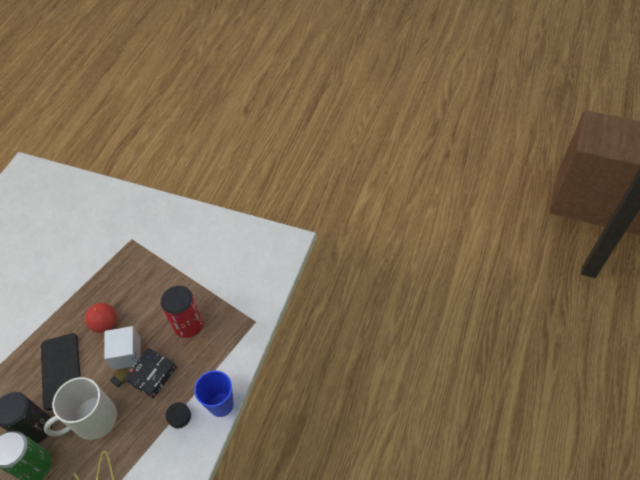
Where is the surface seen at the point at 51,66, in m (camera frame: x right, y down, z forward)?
(-1.237, -0.799, 2.884)

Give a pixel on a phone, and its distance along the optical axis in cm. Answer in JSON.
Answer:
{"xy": [58, 365], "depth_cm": 132.5}

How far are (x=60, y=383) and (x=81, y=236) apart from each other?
380mm

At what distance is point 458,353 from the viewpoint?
2.021 m

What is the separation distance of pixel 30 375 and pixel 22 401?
17.0 centimetres

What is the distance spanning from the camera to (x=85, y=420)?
1164 millimetres

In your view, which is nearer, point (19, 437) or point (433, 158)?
point (19, 437)

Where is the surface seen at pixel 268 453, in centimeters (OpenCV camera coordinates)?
(-15.3, 63.6, 186.6)

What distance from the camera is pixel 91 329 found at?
4.400ft

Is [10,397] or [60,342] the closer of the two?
[10,397]

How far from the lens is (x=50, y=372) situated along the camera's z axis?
1317 millimetres

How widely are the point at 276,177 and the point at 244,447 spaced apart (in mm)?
1048

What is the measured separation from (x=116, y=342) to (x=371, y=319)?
1.003 metres

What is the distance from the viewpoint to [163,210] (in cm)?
155.7

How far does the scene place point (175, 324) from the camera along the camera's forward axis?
4.274 ft

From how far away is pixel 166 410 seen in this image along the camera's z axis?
4.103ft

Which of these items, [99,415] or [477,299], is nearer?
[99,415]

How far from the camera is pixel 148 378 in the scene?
1.280 m

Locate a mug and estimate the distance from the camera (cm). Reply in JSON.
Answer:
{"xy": [80, 405], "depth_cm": 127.7}
